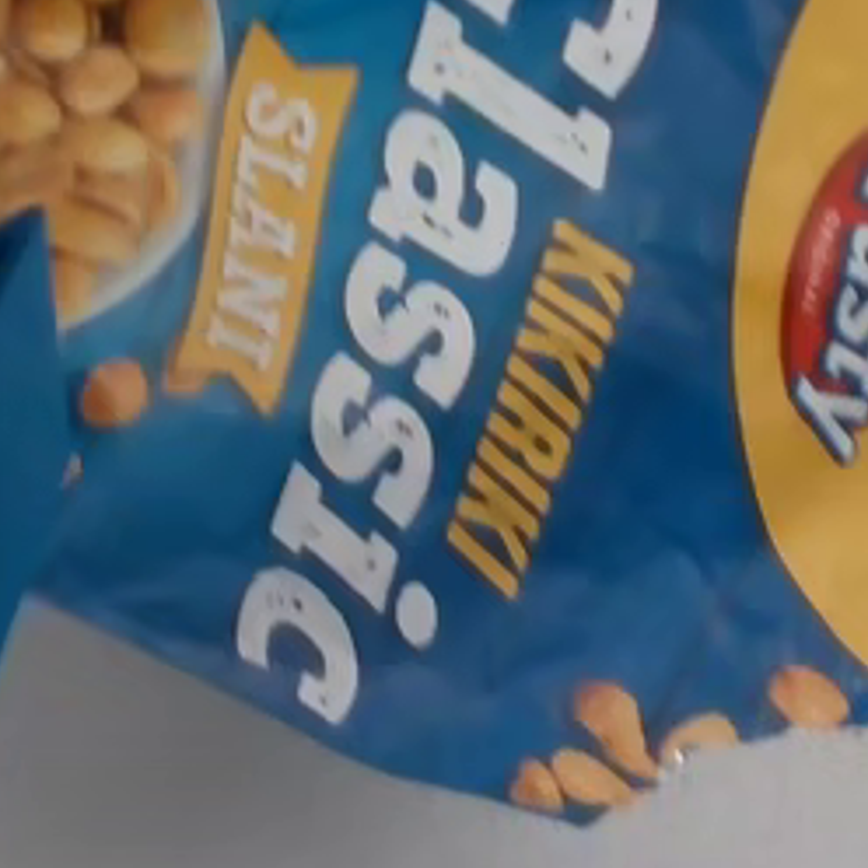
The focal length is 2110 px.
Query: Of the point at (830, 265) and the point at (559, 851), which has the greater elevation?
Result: The point at (830, 265)
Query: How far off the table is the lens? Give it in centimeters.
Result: 27.5 centimeters
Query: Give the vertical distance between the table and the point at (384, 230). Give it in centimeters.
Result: 1.5 centimeters
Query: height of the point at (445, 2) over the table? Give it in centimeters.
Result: 1.8 centimeters
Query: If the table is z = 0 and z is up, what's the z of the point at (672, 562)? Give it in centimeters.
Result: 2.8 centimeters
